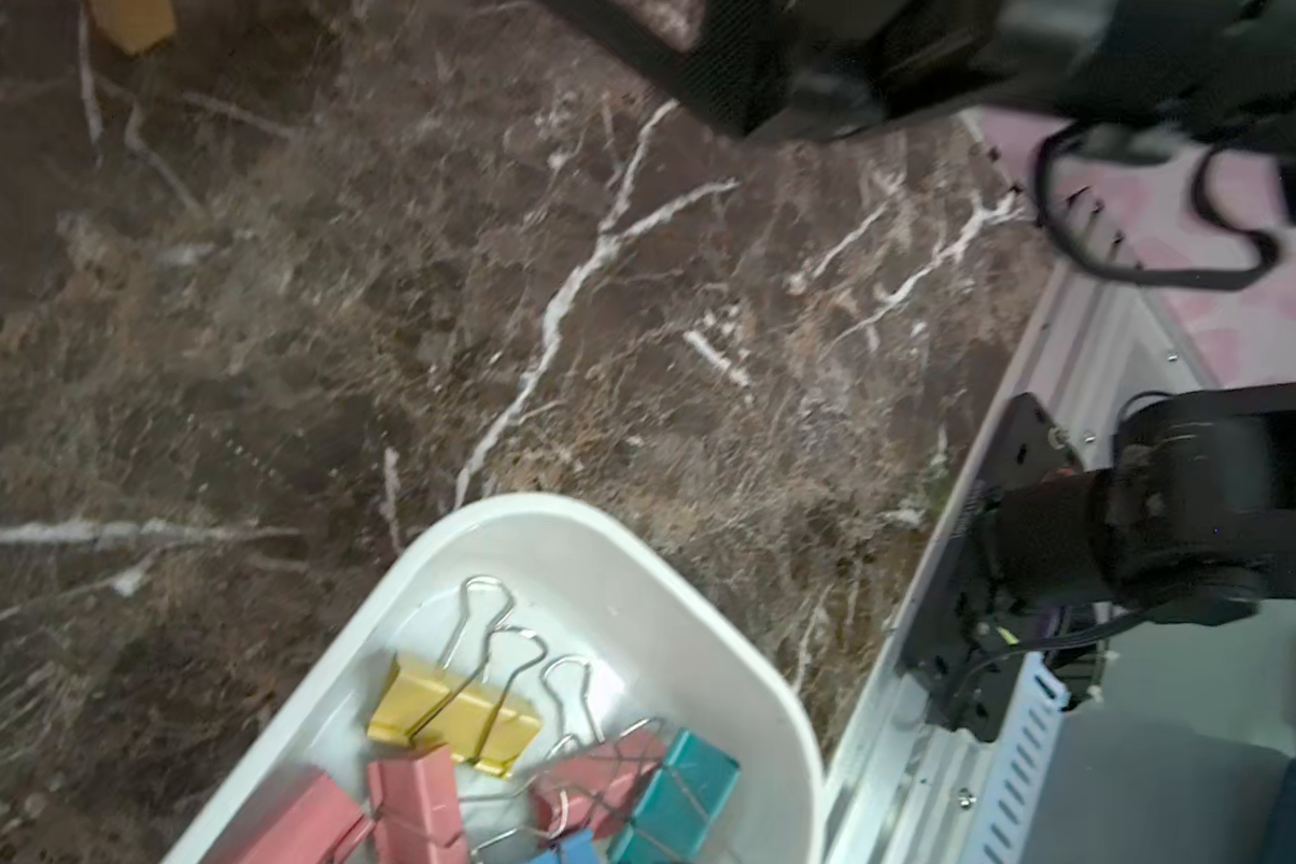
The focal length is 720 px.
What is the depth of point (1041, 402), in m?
0.459
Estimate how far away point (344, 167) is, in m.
0.267
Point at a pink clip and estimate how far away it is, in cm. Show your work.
Position in the image: (419, 837)
Edges: (380, 857), (467, 841)
Size in pixels = √((467 − 380)² + (857 − 841)²) = 88 px
Actual size ≈ 2.7 cm
Distance = focal length × actual size ÷ size in pixels = 720 × 2.7 ÷ 88 = 22.1 cm
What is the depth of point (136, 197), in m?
0.232
